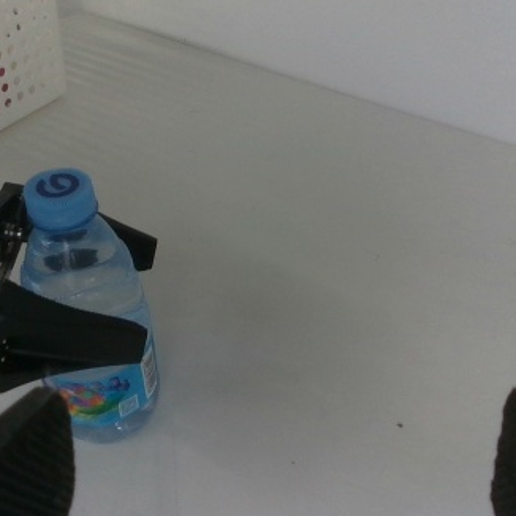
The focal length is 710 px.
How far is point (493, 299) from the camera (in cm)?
51.1
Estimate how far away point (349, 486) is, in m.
0.40
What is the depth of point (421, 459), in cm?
41.0
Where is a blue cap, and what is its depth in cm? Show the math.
Position in the image: (62, 204)
Edges: (28, 208), (93, 190)
Size in pixels = √((93 − 28)² + (208 − 190)²) = 67 px
Actual size ≈ 3.0 cm
Depth = focal length × actual size ÷ size in pixels = 710 × 3.0 ÷ 67 = 31.8 cm
